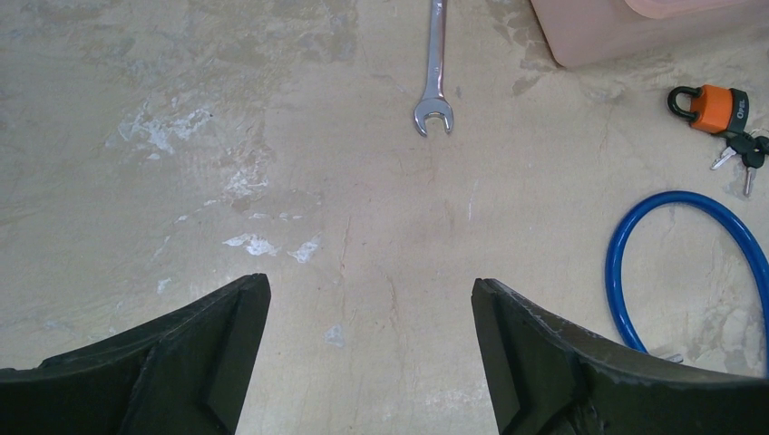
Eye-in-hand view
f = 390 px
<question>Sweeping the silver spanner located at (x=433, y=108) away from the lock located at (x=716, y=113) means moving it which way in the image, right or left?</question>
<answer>left</answer>
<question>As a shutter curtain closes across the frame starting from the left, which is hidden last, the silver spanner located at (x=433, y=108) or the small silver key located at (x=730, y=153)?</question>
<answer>the small silver key</answer>
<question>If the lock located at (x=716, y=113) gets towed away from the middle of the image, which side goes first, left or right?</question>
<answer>right</answer>
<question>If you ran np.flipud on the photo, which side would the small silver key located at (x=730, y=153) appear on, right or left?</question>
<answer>right</answer>
